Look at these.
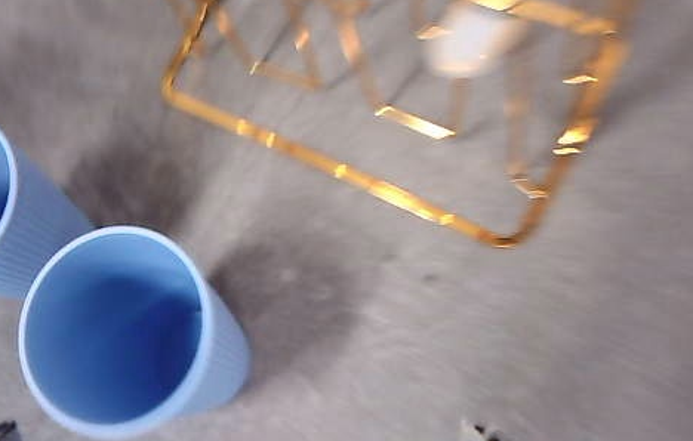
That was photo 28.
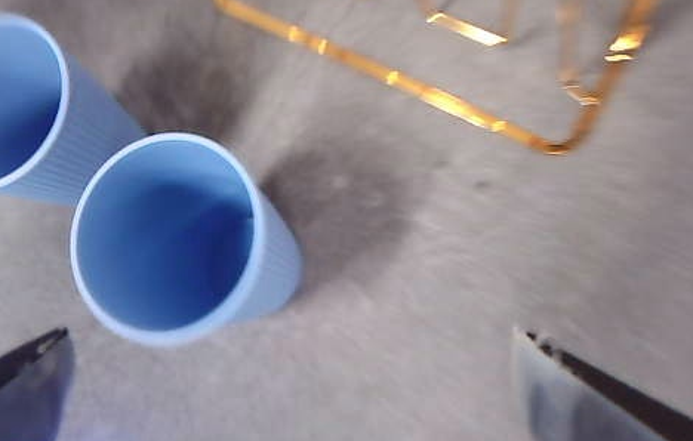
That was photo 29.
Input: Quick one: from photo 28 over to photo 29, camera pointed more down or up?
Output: Down.
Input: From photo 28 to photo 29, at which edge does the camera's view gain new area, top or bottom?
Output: Bottom.
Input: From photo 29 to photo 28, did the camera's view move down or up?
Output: Up.
